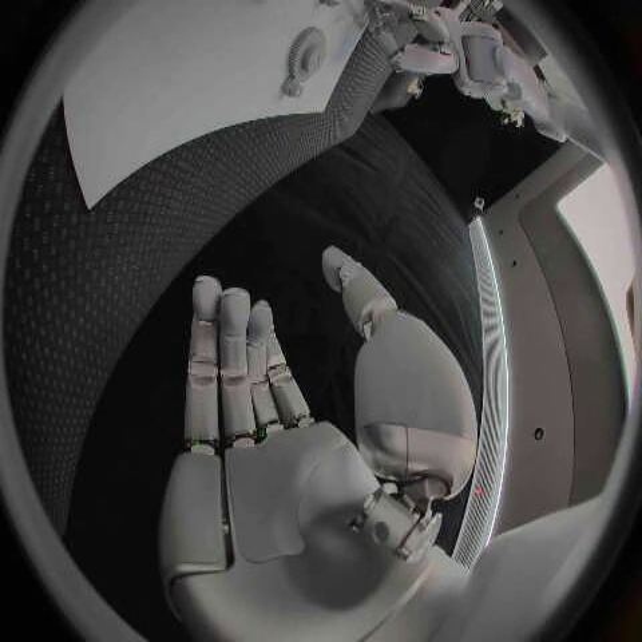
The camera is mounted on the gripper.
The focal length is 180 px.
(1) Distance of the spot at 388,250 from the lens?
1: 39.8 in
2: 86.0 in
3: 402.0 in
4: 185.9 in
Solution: 1: 39.8 in
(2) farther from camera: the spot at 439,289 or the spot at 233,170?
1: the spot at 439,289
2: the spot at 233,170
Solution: 1: the spot at 439,289
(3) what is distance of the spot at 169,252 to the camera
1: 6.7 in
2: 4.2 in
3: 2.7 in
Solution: 1: 6.7 in
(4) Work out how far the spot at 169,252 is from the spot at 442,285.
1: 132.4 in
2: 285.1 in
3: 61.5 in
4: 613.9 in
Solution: 3: 61.5 in
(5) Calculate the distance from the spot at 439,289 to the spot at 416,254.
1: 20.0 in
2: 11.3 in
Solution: 2: 11.3 in
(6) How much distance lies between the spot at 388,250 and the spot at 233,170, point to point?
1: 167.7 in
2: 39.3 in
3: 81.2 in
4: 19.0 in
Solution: 2: 39.3 in
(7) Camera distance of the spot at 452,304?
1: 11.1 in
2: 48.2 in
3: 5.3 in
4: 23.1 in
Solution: 2: 48.2 in
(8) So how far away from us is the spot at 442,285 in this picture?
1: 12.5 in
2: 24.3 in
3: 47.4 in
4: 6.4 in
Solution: 3: 47.4 in
